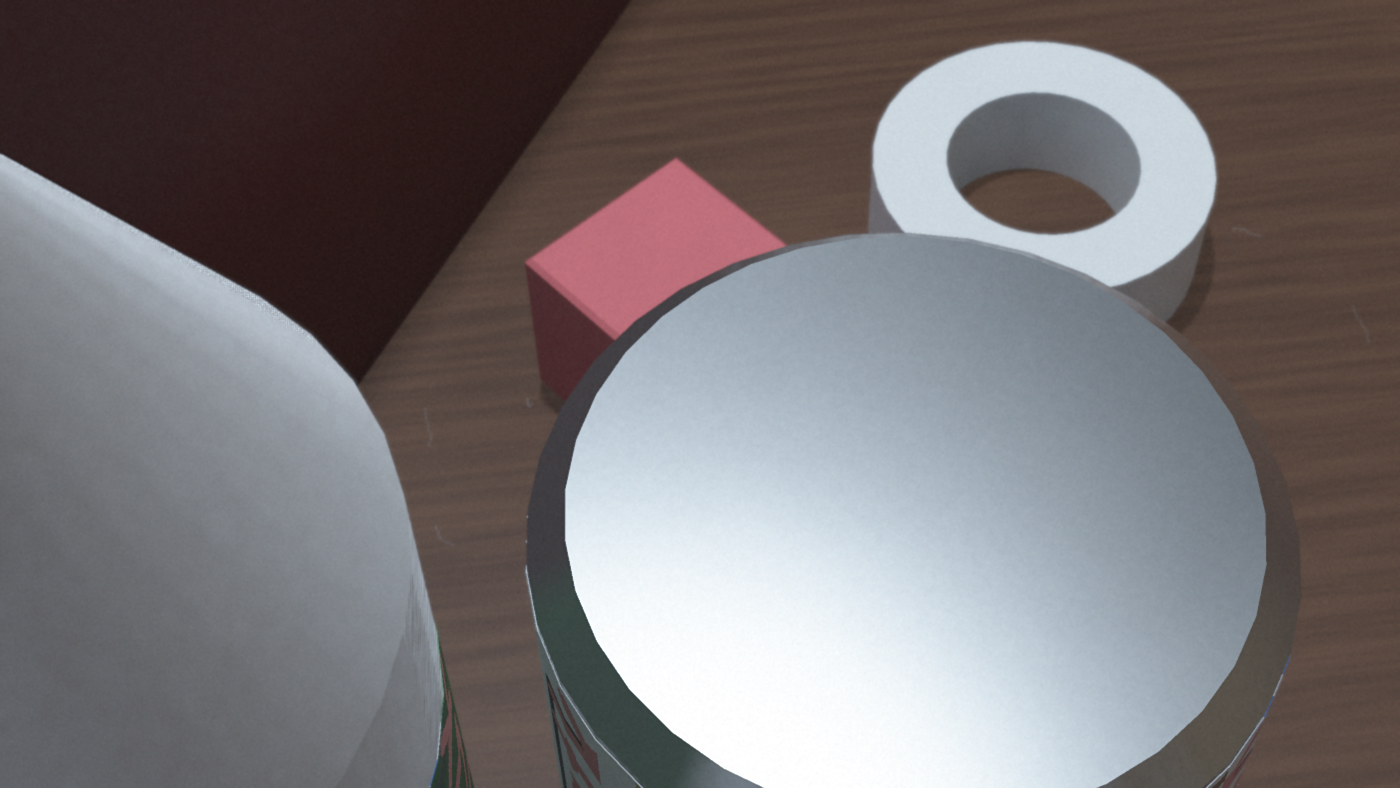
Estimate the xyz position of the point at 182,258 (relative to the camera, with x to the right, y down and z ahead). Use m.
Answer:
(-0.038, -0.010, 0.156)

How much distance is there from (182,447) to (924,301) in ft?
0.318

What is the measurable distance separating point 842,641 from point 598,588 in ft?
0.075

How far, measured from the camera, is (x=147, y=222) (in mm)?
271

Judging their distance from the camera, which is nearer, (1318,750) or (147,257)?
(147,257)

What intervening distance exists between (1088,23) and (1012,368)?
0.202 meters

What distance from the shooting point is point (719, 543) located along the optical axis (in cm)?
19.7

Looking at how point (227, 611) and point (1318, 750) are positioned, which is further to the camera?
point (1318, 750)

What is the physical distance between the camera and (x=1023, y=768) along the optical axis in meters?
0.182

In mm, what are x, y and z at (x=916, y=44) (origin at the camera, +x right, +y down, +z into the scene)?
(40, -65, 391)

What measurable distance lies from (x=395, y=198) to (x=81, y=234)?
20.1cm

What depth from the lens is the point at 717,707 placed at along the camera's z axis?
7.33 inches

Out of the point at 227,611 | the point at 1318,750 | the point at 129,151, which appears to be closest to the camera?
the point at 227,611

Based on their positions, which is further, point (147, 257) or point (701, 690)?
point (701, 690)

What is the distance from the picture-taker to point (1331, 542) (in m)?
0.325

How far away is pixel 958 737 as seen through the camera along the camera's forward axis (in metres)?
0.184

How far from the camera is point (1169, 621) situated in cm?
19.1

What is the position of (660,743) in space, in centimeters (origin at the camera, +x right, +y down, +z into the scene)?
(-0.3, 3.1, 18.6)

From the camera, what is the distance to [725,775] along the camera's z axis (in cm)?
18.3

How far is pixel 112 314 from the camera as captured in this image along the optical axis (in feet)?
0.438

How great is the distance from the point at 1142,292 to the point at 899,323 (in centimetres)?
13.5

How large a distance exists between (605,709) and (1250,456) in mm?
66

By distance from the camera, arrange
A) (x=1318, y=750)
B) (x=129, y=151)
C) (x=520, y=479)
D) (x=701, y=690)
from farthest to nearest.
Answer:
(x=520, y=479) > (x=1318, y=750) > (x=129, y=151) > (x=701, y=690)
